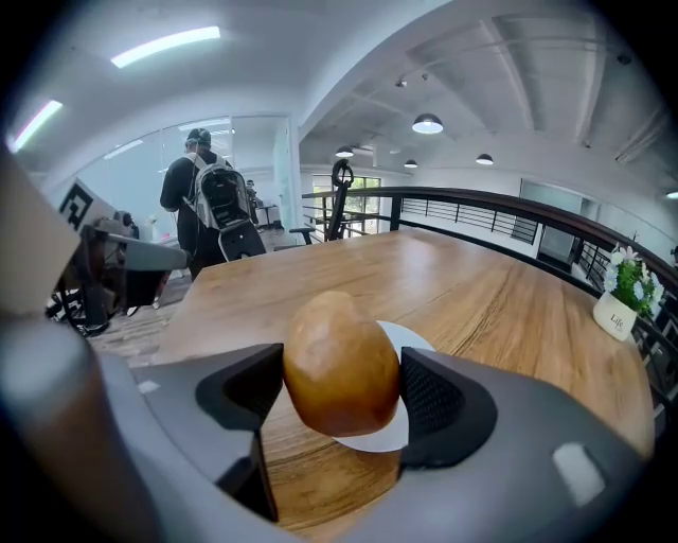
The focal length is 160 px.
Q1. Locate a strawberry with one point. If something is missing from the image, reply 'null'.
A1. null

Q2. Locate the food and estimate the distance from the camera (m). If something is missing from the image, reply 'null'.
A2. <340, 361>, 0.07 metres

